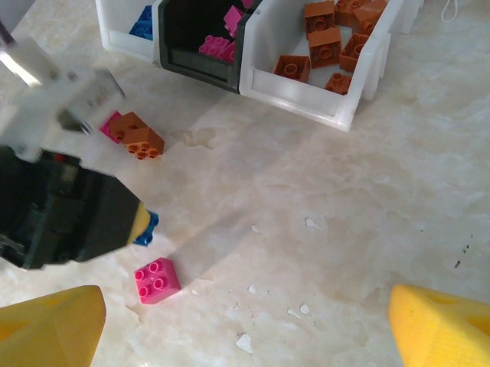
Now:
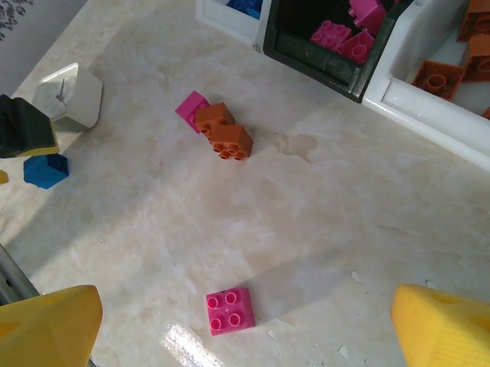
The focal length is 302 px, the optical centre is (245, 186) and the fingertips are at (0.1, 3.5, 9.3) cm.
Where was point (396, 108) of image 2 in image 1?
[264, 92]
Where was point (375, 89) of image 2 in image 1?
[245, 80]
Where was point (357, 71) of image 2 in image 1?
[230, 69]
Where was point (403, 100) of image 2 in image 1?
[266, 85]
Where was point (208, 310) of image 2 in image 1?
[137, 283]
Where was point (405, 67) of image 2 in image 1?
[267, 62]
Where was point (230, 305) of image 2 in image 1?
[154, 274]
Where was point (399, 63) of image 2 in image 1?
[257, 58]
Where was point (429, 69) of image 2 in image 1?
[285, 61]
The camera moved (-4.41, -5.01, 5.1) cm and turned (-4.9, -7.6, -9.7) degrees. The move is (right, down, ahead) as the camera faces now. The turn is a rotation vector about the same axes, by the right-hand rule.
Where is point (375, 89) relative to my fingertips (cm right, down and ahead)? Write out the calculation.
Same point in image 1: (245, 80)
Lens distortion: small
With the camera's turn undone = (245, 80) rotated by (4.9, 7.6, 9.7) degrees = (307, 54)
Shift in x = 307 - 375 = -68 px
Pixels from centre = 307 - 245 = 62 px
Depth = (focal length * move right - pixels from centre * move ahead) / shift = (302 * (-4.41) - 62 * 5.1) / (-68) = (-1331.82 - 316.2) / (-68) = -1648.02 / (-68) = 24.2 cm
Right of the camera ≈ 10.6 cm
Down from the camera ≈ -7.9 cm
From the fingertips = (right, down, depth) - fingertips = (10.6, -7.9, 24.2) - (0.1, 3.5, 9.3) = (10.5, -11.4, 14.9) cm
Between the fingers? no
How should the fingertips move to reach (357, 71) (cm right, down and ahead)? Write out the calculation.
Same point in image 1: (230, 69)
Lens distortion: small
With the camera's turn undone = (230, 69) rotated by (4.9, 7.6, 9.7) degrees = (293, 40)
Shift in x = 293 - 357 = -64 px
Pixels from centre = 293 - 245 = 48 px
Depth = (focal length * move right - pixels from centre * move ahead) / shift = (302 * (-4.41) - 48 * 5.1) / (-64) = (-1331.82 - 244.8) / (-64) = -1576.62 / (-64) = 24.6 cm
Right of the camera = (x - centre x) * depth / focal length = (357 - 245) * 24.6 / 302 = 9.1 cm
Down from the camera = (y - centre y) * depth / focal length = (71 - 186) * 24.6 / 302 = -9.4 cm
From the fingertips = (right, down, depth) - fingertips = (9.1, -9.4, 24.6) - (0.1, 3.5, 9.3) = (9.0, -12.9, 15.3) cm
Between the fingers? no
